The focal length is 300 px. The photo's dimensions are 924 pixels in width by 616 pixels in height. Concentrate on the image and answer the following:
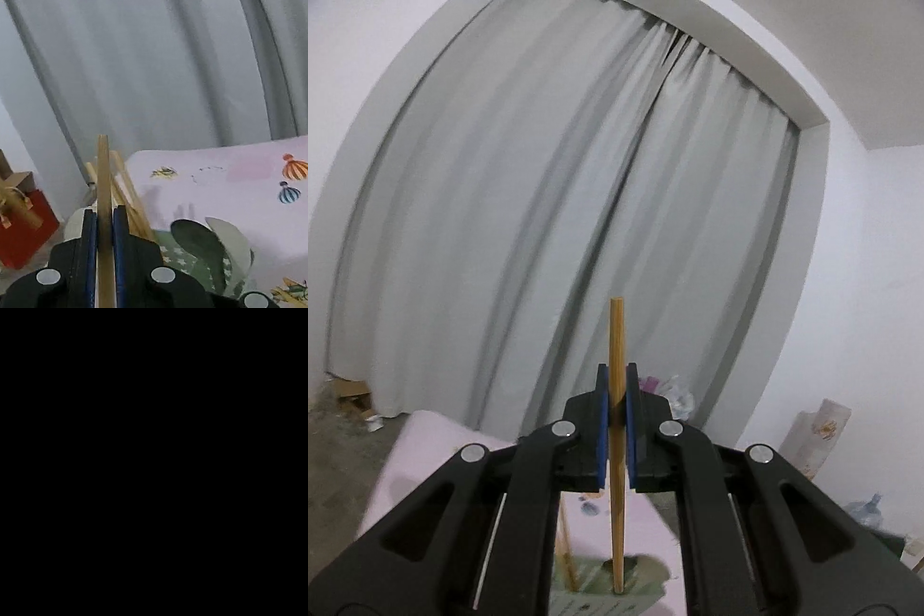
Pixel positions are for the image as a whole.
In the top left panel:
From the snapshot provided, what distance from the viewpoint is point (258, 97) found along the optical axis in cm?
114.0

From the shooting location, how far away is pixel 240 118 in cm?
122.0

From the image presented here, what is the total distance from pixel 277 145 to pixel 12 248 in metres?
1.21

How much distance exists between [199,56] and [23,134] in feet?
2.88

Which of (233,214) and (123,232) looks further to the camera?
(233,214)

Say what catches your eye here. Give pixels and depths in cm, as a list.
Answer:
- holder (204, 252): 25.6 cm

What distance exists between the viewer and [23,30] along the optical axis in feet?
4.46

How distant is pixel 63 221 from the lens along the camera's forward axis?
5.000 ft

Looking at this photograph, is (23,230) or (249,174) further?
(23,230)

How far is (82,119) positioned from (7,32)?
60.3 cm

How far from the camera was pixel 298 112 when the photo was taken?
1147 mm

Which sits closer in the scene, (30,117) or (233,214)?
(233,214)

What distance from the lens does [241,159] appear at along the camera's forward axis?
0.65 metres

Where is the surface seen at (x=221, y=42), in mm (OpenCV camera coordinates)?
(272, -422, 1093)

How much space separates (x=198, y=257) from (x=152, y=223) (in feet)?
0.97

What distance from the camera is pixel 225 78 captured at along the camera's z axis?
3.825 feet

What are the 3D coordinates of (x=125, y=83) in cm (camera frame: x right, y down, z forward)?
(-12.7, -32.4, 137.6)

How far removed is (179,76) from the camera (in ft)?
4.21
